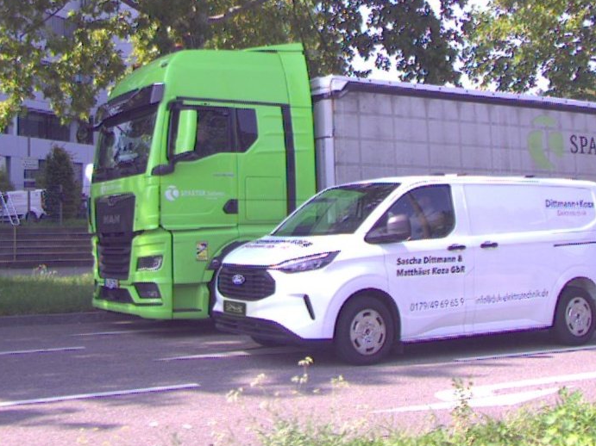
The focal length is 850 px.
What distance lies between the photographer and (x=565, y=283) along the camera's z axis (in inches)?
405

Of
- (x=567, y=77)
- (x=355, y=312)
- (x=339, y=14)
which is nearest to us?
(x=355, y=312)

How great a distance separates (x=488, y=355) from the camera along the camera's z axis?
9089 mm

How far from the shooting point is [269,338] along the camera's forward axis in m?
10.2

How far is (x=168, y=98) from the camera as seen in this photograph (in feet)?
35.6

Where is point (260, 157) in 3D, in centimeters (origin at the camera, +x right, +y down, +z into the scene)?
(-53, -85, 1153)

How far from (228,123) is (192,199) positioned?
1.12m

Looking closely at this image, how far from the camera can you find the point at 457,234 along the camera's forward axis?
9.39 metres

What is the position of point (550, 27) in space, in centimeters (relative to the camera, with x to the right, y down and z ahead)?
(703, -526, 2433)

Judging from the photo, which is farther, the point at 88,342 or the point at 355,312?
the point at 88,342

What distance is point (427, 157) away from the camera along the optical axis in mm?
13150

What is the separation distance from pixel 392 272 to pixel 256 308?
1466 millimetres

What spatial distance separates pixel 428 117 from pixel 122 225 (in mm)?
5041

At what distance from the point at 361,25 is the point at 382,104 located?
7.40 m

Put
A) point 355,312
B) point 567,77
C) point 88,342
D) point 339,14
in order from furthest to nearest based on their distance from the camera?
point 567,77, point 339,14, point 88,342, point 355,312

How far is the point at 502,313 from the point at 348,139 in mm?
3624

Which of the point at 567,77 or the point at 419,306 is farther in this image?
the point at 567,77

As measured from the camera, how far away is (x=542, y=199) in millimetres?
10306

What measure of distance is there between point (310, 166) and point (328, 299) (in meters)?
4.15

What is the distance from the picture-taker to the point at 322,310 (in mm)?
8520

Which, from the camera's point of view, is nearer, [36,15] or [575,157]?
[575,157]

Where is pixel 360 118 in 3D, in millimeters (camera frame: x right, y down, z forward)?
(888, -1476, 12437)

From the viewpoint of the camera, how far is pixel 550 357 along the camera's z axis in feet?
28.9
